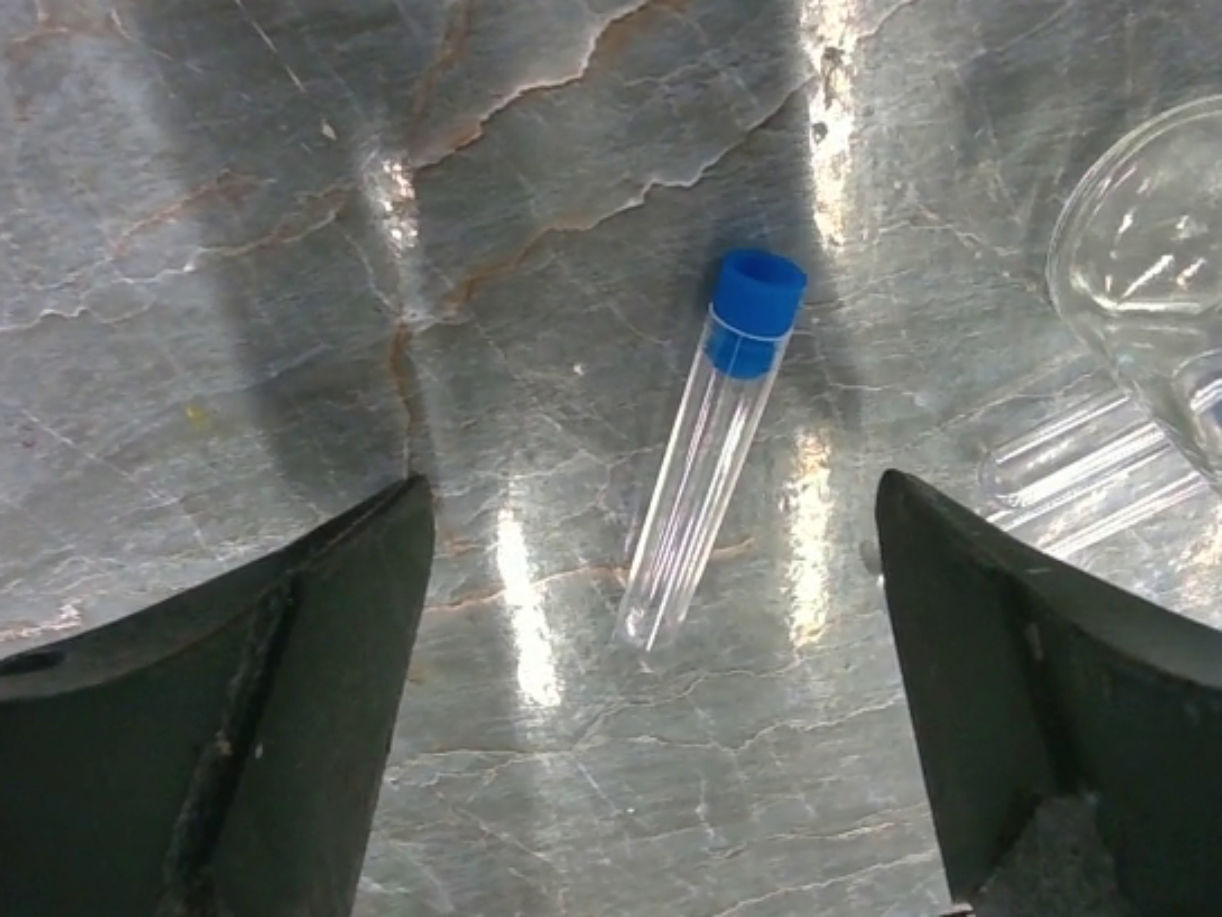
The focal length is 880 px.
I'd like to know the width of the blue-capped tube at [763, 285]. I need it in m. Leave out the unit. 0.014
